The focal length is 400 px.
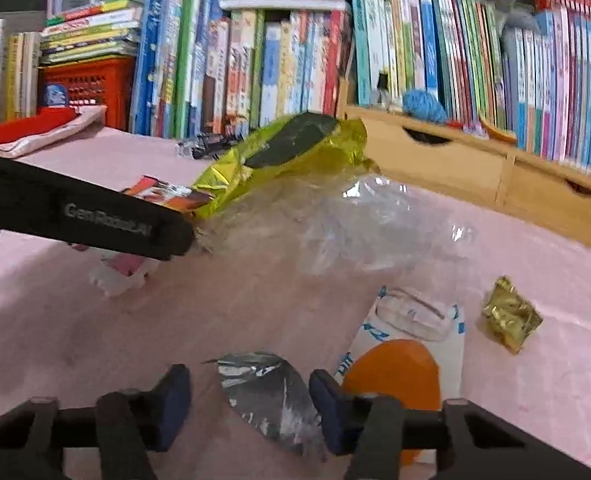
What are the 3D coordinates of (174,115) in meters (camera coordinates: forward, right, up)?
(0.657, -0.204, 0.220)

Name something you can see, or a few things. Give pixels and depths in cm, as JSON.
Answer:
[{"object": "foil scrap", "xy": [273, 398], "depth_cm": 13.1}]

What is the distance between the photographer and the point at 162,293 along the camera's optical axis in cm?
22.5

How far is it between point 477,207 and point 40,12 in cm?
103.0

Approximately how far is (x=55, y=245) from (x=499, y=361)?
308 millimetres

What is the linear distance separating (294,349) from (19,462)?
157 mm

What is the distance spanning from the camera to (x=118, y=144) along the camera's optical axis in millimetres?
557

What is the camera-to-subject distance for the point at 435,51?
21.25 inches

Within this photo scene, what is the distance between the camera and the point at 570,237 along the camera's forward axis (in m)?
0.492

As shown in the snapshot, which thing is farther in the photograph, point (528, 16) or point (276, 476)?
point (528, 16)

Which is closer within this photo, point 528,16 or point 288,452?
point 288,452

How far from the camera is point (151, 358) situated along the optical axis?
0.579 feet

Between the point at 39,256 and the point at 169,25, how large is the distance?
50.5 centimetres

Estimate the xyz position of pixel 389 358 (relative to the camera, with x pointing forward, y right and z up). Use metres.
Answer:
(0.162, 0.040, -0.049)

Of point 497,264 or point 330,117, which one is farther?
point 497,264

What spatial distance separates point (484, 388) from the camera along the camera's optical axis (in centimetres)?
18.6

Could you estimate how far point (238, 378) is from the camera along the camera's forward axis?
0.132 meters

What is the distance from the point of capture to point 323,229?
0.232 meters
